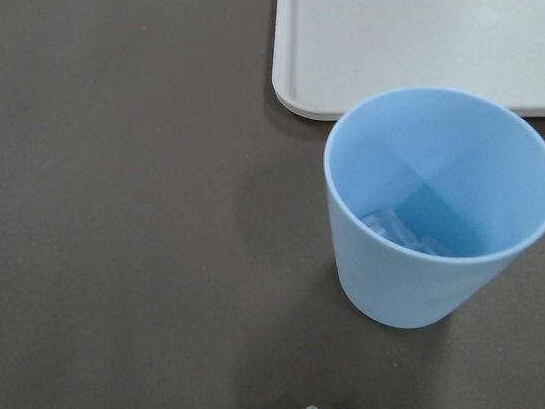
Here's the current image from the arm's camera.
Give an estimate of the distance between the point at [50, 28] and the point at [41, 7]. (in inches) Answer in JSON.

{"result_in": 1.4}

quick check: the point at [155, 250] or the point at [41, 7] closer to cam? Answer in JSON.

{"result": "point at [155, 250]"}

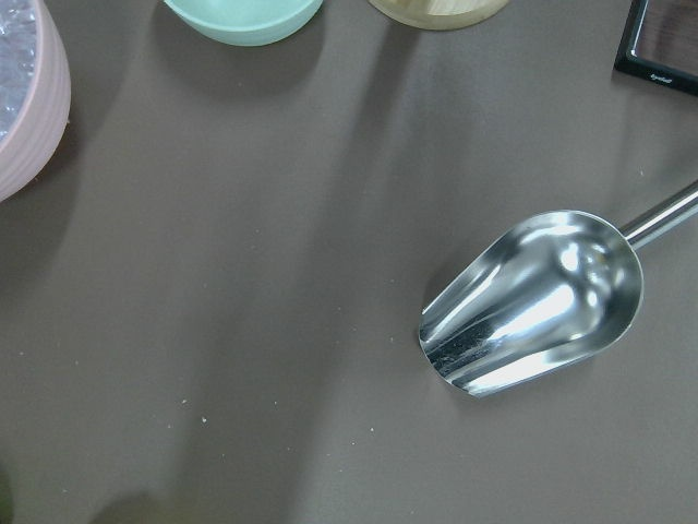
Give an estimate of the distance between the point at [108, 332] and the point at [254, 135]. (in inches) Answer in JSON.

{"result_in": 7.0}

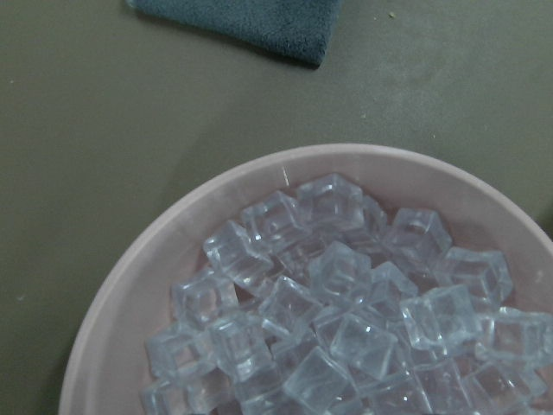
Give an estimate of the distance between the point at [464, 286] and the point at [378, 107]. (in inches) Answer in JSON.

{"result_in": 4.9}

